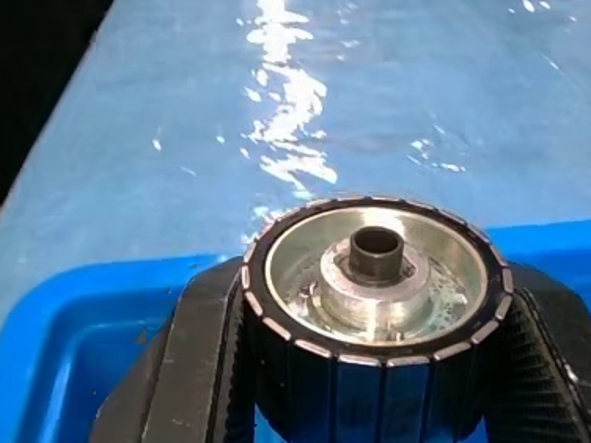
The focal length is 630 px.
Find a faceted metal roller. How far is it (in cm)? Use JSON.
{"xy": [379, 297], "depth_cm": 7.8}
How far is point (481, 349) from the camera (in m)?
0.075
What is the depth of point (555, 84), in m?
0.396
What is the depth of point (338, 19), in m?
0.511
